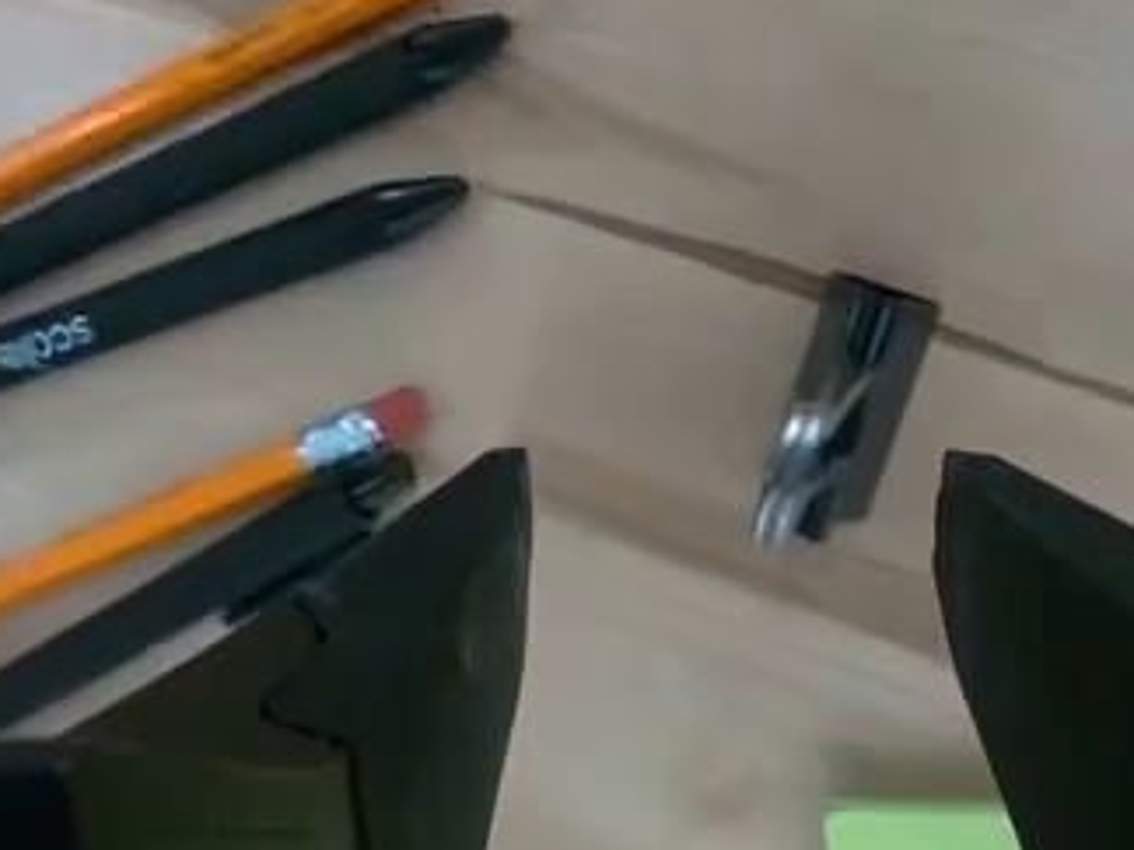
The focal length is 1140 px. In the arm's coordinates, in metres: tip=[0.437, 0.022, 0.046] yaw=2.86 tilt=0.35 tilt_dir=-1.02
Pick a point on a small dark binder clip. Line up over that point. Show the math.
Small dark binder clip: pixel (834, 407)
Going straight down, the gripper lands at: (814, 411)
Gap right in the picture ≈ 0.002 m
Gap up in the picture ≈ 0.001 m
Picture right, in the arm's axes = (cos(yaw), sin(yaw)) = (cos(2.86), sin(2.86)) = (-0.961, 0.278)
Picture up, in the arm's axes = (-sin(yaw), cos(yaw)) = (-0.278, -0.961)
Move = gap right · picture right + gap up · picture up = 0.002 · (-0.961, 0.278) + 0.001 · (-0.278, -0.961) = (-0.002, 0.000) m
Goal = tip + move = (0.437, 0.022) + (-0.002, 0.000) = (0.435, 0.022) m
Length of the move = √((-0.002)² + 0.000²) = 0.002 m
Already lined up (within 0.02 m)? 0.002 < 0.02, so yes
